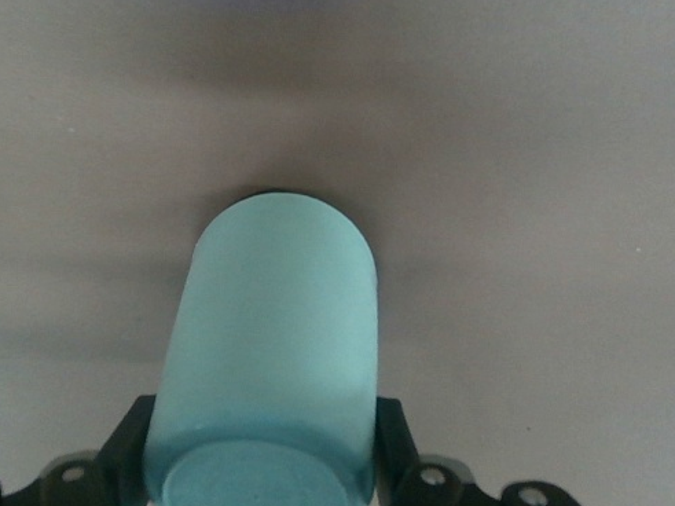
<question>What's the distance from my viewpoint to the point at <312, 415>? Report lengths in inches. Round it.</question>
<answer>The point at <312, 415> sits about 5 in away.</answer>
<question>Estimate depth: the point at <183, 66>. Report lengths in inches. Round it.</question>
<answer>Maybe 6 in.</answer>
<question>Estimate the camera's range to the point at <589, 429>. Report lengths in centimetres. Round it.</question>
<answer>Around 24 cm.</answer>
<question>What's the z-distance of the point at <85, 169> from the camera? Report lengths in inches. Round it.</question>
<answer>The depth is 7 in.</answer>
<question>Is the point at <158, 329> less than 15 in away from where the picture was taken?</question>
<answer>yep</answer>
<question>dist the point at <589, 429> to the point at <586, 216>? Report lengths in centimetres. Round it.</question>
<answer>roughly 11 cm</answer>
